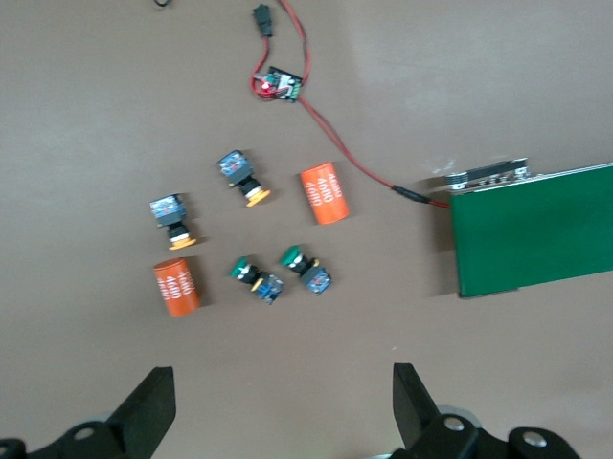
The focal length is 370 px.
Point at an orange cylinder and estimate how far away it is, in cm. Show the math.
Pixel: (320, 181)
Endpoints: (315, 166), (334, 221)
Size in pixels = sqrt((334 - 315)**2 + (221 - 166)**2) = 58 px
True size ~ 8.1 cm
Distance = focal length * true size / size in pixels = 370 * 8.1 / 58 = 51.7 cm
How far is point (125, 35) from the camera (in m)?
0.502
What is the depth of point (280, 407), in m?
0.640
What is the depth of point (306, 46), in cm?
51.1
